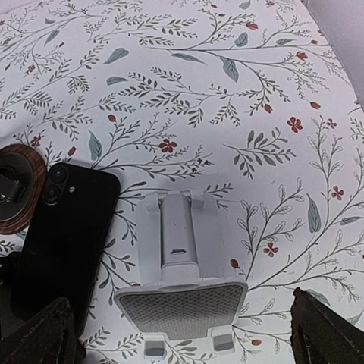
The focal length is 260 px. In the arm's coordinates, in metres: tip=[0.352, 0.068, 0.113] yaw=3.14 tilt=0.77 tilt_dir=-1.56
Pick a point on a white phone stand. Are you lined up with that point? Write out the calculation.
White phone stand: at (182, 258)
Spot straight below the gripper: (183, 304)
Error right in the picture ≈ 0.000 m
Error up in the picture ≈ 0.024 m
Picture right, in the arm's axes = (cos(yaw), sin(yaw)) = (cos(3.14), sin(3.14)) = (-1.000, 0.002)
Picture up, in the arm's axes = (-sin(yaw), cos(yaw)) = (-0.002, -1.000)
Move = error right * picture right + error up * picture up = 0.000 * (-1.000, 0.002) + 0.024 * (-0.002, -1.000) = (0.000, -0.024) m
Goal = tip + move = (0.352, 0.068) + (0.000, -0.024) = (0.352, 0.044) m
Distance to move = sqrt(0.000^2 + (-0.024)^2) = 0.024 m
Lined up (within 0.02 m)? 0.024 >= 0.02, so no
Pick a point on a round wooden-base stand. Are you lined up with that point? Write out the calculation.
Round wooden-base stand: at (8, 185)
Spot straight below the gripper: (183, 304)
Error right in the picture ≈ -0.156 m
Error up in the picture ≈ 0.083 m
Picture right, in the arm's axes = (cos(yaw), sin(yaw)) = (cos(3.14), sin(3.14)) = (-1.000, 0.002)
Picture up, in the arm's axes = (-sin(yaw), cos(yaw)) = (-0.002, -1.000)
Move = error right * picture right + error up * picture up = -0.156 * (-1.000, 0.002) + 0.083 * (-0.002, -1.000) = (0.156, -0.083) m
Goal = tip + move = (0.352, 0.068) + (0.156, -0.083) = (0.508, -0.015) m
Distance to move = sqrt(0.156^2 + (-0.083)^2) = 0.177 m
Lined up (within 0.02 m)? 0.177 >= 0.02, so no
